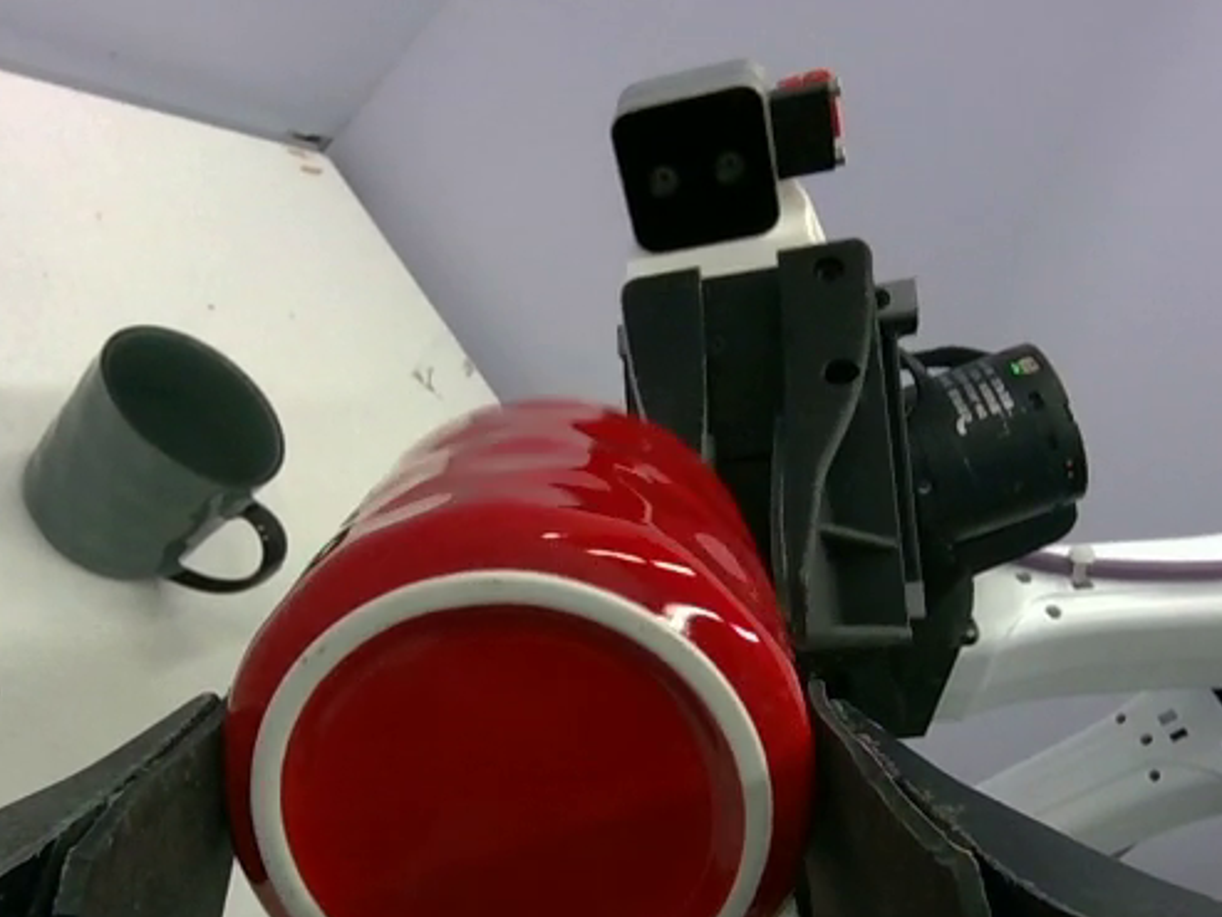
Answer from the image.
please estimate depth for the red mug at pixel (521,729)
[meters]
The depth is 0.115m.
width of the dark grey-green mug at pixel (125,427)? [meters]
roughly 0.109m
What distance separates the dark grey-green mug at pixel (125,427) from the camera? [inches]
Around 15.4in.
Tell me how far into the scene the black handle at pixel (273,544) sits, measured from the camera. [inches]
Maybe 17.5in.
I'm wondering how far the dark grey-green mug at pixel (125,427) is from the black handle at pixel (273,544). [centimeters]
That's roughly 8.3cm.
